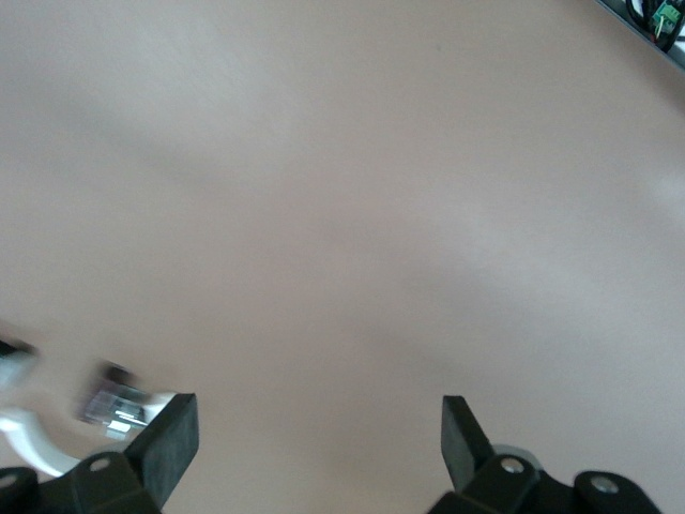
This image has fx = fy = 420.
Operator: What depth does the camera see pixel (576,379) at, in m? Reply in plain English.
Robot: Pixel (576,379) appears at a camera distance of 0.485 metres.
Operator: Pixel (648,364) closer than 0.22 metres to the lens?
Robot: nope
